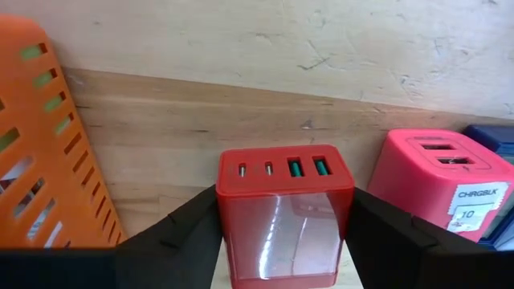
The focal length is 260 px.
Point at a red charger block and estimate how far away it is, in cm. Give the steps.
Pixel: (283, 210)
Edge pixels: (221, 221), (347, 215)
Span in pixels = √((347 - 221)² + (221 - 215)²) = 126 px
Actual span ≈ 4.1 cm
Depth = focal length · actual span / span in pixels = 260 · 4.1 / 126 = 8.5 cm
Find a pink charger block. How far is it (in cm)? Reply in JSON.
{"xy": [441, 186], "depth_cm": 7.3}
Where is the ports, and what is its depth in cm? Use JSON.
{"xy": [295, 168], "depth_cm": 8.8}
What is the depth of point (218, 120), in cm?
8.7
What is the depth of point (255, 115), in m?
0.087
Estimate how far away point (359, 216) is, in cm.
8.5
